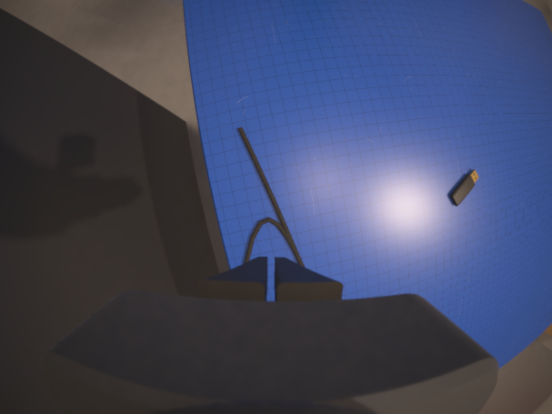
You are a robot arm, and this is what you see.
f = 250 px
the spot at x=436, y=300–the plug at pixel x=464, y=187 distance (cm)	14
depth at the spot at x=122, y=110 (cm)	44
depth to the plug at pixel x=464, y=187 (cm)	22
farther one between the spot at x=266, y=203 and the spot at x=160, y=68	spot at x=160, y=68
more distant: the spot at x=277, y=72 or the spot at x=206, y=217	spot at x=206, y=217
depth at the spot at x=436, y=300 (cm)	24
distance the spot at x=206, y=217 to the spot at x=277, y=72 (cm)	80
